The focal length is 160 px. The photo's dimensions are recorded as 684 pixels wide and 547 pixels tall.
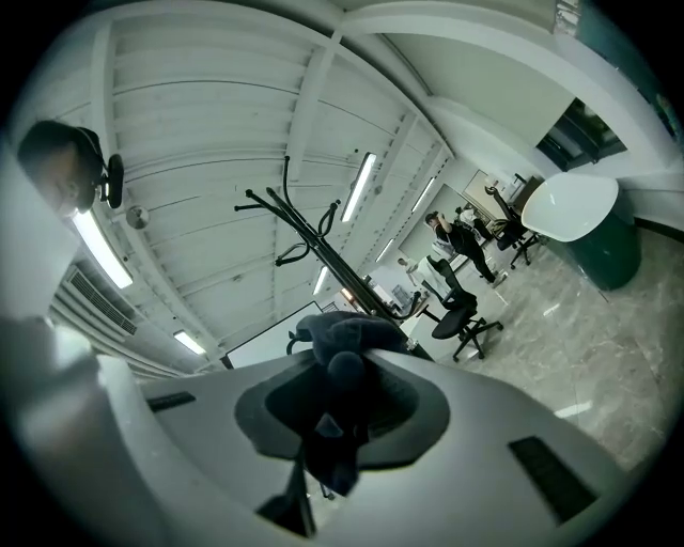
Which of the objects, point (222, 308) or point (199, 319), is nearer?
point (199, 319)

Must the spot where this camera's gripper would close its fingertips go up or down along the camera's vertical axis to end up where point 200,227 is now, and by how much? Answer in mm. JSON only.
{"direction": "up", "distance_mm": 549}

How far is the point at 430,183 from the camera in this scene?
3991 mm

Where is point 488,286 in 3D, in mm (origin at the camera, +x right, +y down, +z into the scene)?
(2618, 311, 2308)

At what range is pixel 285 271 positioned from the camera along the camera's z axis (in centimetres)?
336.7

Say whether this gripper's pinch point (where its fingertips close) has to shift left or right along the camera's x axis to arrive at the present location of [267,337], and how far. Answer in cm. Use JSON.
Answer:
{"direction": "left", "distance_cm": 84.3}

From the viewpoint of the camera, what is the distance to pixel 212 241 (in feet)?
5.69

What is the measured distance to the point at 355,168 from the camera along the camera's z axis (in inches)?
97.35

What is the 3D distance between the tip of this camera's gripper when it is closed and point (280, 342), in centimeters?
185.8

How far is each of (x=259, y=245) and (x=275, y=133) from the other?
1.60 metres

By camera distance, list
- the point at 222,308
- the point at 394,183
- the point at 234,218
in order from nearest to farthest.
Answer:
the point at 234,218 → the point at 222,308 → the point at 394,183

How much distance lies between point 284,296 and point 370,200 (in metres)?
3.11

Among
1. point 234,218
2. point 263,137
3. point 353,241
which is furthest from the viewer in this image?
point 353,241

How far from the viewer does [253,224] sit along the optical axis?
2038 mm

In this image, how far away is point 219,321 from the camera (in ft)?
9.44

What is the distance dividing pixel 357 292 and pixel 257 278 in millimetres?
2954

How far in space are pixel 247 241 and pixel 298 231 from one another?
6.875 ft

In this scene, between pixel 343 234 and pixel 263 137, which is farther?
pixel 343 234

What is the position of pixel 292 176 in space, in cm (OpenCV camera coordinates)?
(-59.2, -108.6, 169.4)

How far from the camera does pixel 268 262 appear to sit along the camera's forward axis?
275.6 centimetres

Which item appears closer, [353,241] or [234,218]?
[234,218]

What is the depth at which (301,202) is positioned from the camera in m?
2.33

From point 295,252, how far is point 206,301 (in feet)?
6.20

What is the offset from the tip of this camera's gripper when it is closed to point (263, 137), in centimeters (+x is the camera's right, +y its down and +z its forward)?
(-81.2, -141.9, 118.2)

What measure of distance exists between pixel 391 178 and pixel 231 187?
3176mm

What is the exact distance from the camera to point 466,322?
1377 mm

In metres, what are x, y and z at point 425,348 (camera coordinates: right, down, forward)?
(1.156, 1.107, 1.975)
